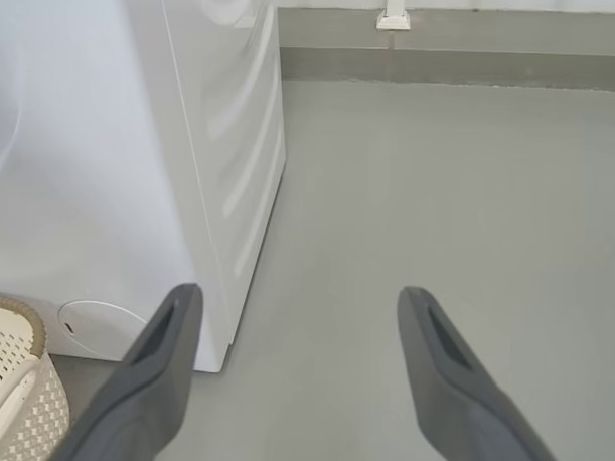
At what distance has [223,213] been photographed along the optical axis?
0.474 meters

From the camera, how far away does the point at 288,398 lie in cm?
50.4

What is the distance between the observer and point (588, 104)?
3.102 feet

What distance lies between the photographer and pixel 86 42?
27.6 centimetres

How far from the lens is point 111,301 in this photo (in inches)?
17.35

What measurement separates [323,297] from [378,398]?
0.474ft

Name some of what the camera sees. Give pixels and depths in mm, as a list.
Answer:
- machine (95, 108): 306 mm
- basket (23, 432): 395 mm

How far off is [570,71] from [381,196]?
53.1 cm

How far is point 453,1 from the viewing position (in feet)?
3.669

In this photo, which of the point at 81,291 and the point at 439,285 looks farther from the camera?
the point at 439,285

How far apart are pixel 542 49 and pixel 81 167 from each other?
94.2cm

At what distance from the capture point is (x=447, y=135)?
88.2cm

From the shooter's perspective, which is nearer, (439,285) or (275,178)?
(439,285)

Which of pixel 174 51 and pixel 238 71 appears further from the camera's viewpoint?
pixel 238 71

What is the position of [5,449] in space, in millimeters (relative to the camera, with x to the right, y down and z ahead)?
(-235, 171, 374)

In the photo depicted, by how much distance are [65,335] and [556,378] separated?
49.7cm

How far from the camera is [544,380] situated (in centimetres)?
51.2

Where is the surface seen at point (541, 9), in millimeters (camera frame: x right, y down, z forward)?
(524, -495, 1110)
